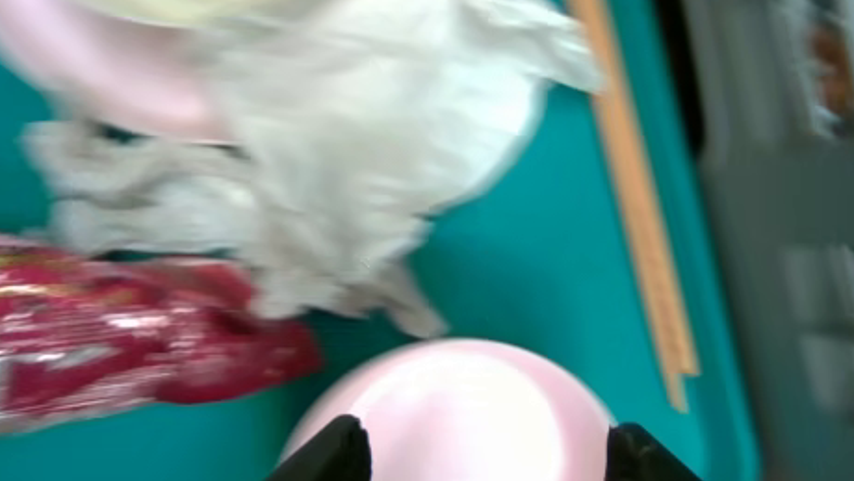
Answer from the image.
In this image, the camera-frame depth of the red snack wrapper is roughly 0.191 m.
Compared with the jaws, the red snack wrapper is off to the left.
